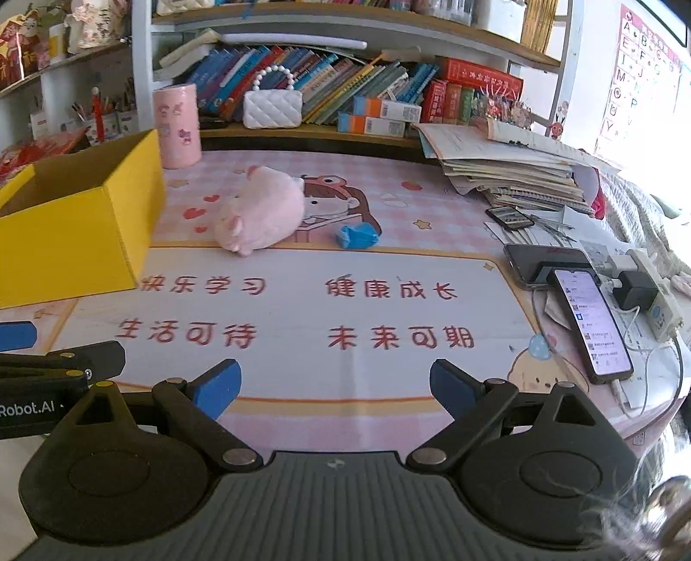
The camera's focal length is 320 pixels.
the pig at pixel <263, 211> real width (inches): 3.3
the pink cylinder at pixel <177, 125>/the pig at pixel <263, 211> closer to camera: pig
